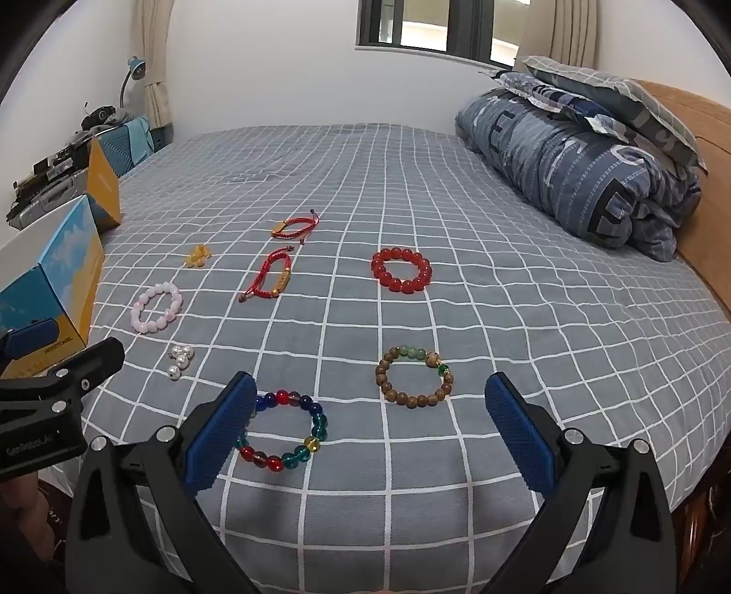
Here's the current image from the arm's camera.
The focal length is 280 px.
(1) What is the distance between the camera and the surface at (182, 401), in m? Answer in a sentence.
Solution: The depth of the surface at (182, 401) is 0.167 metres.
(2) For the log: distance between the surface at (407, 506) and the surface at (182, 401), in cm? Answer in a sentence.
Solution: A straight line from the surface at (407, 506) to the surface at (182, 401) would be 17.4 centimetres long.
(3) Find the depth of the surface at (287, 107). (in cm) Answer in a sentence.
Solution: The camera is separated from the surface at (287, 107) by 100.4 centimetres.
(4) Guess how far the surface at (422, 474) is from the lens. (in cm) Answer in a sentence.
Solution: The surface at (422, 474) sits 14.6 centimetres from the camera.
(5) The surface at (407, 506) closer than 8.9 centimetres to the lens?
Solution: No.
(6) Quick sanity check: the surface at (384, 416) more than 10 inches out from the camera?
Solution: No.
